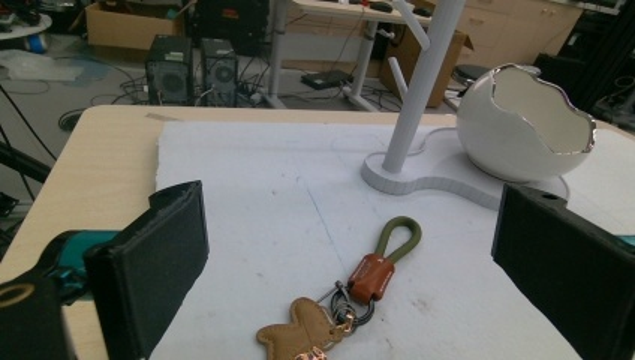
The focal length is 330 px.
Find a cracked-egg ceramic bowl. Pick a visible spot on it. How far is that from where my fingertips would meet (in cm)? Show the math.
Where the fingertips would meet: pixel (345, 201), depth ≈ 11.4 cm
Cracked-egg ceramic bowl: pixel (526, 132), depth ≈ 30.1 cm
Ahead = object depth - fingertip depth = 30.1 - 11.4 = 18.7 cm
Right of the fingertips ≈ 18.5 cm
Down from the fingertips ≈ -5.1 cm
Straight-line distance = √(ahead² + right² + down²) = √(18.7² + 18.5² + (-5.1)²) = 26.8 cm
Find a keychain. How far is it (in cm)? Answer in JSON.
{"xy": [298, 341], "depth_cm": 18.0}
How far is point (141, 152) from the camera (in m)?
0.337
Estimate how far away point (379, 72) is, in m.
2.747
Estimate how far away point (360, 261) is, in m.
0.244
